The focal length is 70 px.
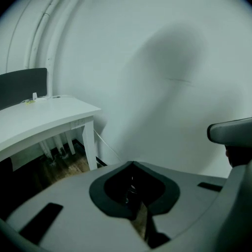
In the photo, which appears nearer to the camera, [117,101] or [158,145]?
[158,145]

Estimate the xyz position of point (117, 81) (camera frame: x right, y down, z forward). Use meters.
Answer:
(-0.055, -0.266, 0.408)

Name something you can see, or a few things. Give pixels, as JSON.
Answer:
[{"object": "table", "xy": [23, 118]}]

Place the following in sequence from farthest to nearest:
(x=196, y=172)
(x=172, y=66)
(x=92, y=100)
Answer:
(x=92, y=100) → (x=196, y=172) → (x=172, y=66)

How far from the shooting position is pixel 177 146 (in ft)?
1.118

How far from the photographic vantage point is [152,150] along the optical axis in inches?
17.21

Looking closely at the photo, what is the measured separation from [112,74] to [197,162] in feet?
2.443

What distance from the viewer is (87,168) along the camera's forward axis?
78.5 centimetres

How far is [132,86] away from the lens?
37.2 centimetres

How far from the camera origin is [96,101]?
55.1 cm

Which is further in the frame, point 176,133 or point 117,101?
point 117,101

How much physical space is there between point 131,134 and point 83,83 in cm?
61.5

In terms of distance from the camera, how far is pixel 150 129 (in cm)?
40.0

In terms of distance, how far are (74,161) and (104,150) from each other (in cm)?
52.0

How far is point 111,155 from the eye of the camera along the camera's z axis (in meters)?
0.681

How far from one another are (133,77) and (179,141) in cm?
41.9

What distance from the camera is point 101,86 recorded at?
1.572ft

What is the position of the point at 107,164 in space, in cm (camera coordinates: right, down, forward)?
(-21.9, 44.7, 79.9)
